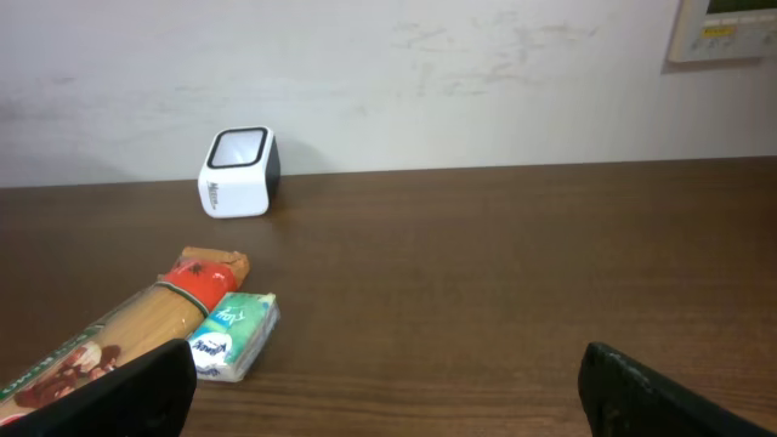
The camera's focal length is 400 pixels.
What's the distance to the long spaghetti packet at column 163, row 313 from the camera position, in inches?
12.8 in
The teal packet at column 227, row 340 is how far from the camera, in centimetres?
29.9 cm
